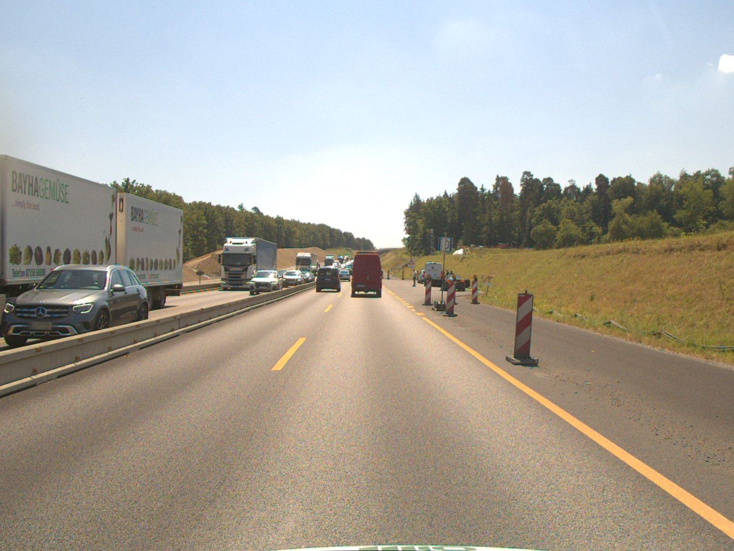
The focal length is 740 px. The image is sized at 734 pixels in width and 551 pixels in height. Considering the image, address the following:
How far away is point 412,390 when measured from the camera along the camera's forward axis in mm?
10023

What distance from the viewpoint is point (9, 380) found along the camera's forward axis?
929cm

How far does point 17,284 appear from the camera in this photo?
57.7 feet

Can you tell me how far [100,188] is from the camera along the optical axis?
23.0 meters

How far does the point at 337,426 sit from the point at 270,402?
5.51 ft

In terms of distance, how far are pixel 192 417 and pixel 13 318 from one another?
11494 mm

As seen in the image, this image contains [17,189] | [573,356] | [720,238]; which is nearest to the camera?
[573,356]

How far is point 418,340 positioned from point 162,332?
5.81m

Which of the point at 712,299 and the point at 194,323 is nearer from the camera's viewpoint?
the point at 194,323

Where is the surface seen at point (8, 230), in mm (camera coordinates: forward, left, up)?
(17526, 8423, 1016)

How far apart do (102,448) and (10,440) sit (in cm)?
100

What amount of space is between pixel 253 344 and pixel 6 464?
1011 cm

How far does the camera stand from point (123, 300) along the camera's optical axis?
16371 mm

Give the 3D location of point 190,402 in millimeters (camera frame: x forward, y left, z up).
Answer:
(8876, 2102, -1438)

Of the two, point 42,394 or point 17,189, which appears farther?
point 17,189

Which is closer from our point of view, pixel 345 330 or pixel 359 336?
pixel 359 336

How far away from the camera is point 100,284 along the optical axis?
18448mm

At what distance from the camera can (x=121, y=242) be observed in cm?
2500

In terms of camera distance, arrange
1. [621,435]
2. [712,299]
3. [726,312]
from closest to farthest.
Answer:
[621,435], [726,312], [712,299]

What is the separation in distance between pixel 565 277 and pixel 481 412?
3611 centimetres

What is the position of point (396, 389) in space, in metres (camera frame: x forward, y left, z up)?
(10.06, -0.40, -1.48)

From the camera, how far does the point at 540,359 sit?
13.3 m

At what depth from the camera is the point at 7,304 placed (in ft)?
56.5
